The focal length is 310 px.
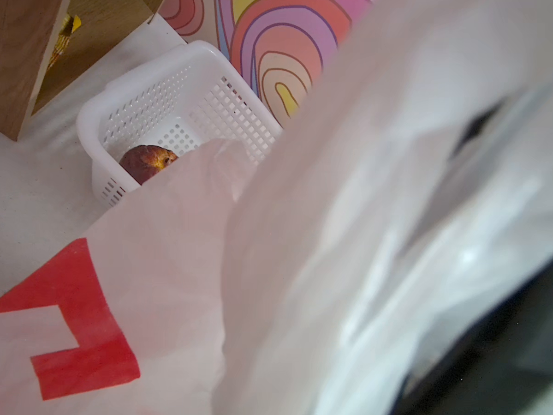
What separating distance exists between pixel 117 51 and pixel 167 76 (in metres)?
0.143

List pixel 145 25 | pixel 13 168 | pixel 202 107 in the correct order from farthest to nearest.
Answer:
pixel 145 25 > pixel 202 107 > pixel 13 168

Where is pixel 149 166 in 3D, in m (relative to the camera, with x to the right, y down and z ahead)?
(-0.126, -0.037, 0.301)

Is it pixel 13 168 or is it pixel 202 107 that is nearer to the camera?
pixel 13 168

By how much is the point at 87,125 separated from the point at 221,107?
9.40 inches

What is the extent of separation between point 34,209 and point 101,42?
0.761 feet

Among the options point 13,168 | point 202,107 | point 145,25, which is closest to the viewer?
point 13,168

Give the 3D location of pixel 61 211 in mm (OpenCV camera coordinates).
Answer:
(-217, 4, 299)

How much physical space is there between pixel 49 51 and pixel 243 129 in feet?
0.882

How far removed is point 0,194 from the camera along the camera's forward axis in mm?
267

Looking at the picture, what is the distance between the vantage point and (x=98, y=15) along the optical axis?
1.346ft

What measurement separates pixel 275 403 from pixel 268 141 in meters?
0.438

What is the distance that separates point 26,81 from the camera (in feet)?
0.809

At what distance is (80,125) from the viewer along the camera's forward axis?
0.787ft

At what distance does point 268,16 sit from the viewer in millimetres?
574

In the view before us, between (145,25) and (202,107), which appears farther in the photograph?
(145,25)

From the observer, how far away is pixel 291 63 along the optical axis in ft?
2.043

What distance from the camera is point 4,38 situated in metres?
0.224

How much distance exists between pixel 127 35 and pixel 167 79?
148 millimetres

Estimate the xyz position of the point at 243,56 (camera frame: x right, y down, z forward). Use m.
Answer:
(-0.067, -0.279, 0.627)

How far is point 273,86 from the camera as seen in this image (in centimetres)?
65.8

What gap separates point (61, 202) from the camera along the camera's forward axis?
0.992 ft

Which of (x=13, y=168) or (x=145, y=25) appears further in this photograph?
(x=145, y=25)
